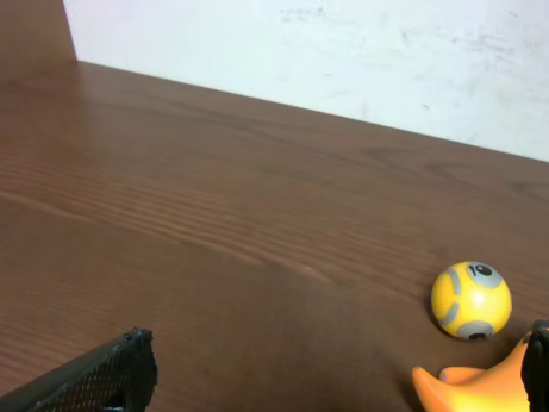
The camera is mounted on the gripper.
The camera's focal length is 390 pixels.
Q: Would you be wrong to say the yellow ball is in neither the centre nor the left of the picture?
A: no
Q: Which side border of the image, left or right, has more space between it and the orange-yellow toy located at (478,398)?
A: left
